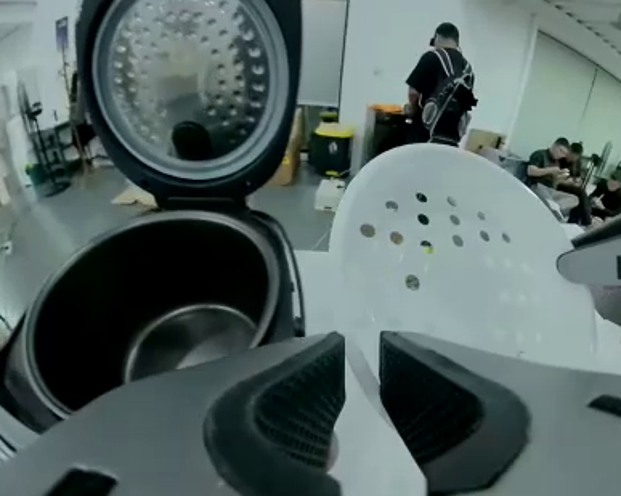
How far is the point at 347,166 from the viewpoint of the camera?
2.60 m

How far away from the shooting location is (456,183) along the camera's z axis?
147mm

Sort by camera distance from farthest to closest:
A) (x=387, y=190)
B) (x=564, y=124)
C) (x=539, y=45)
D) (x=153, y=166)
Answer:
1. (x=564, y=124)
2. (x=539, y=45)
3. (x=153, y=166)
4. (x=387, y=190)

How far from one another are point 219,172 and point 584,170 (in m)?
4.33

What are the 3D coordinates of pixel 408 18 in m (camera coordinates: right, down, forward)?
(0.928, -2.425, 1.731)

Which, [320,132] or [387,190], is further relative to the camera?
[320,132]

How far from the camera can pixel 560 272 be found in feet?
0.40

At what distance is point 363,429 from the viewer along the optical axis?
26.8 centimetres

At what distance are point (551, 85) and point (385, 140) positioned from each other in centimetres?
286.1

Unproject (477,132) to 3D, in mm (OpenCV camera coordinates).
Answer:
(2077, -1444, 2359)

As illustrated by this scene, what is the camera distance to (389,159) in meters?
0.14

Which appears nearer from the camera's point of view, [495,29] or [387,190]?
[387,190]

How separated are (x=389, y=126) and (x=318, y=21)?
1.61 metres

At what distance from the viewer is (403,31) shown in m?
1.83

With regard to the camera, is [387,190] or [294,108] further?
[294,108]

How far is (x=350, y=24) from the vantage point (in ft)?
6.21

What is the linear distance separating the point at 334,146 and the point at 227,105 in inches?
93.54

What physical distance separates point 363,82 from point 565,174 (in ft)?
8.54

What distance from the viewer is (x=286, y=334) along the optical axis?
0.598ft

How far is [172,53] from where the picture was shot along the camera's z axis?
0.629 feet

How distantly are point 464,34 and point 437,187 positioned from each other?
3.20 metres

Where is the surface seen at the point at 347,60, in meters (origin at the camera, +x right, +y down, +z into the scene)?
(0.323, -2.031, 2.139)

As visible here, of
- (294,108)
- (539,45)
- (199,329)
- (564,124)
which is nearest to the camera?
(294,108)
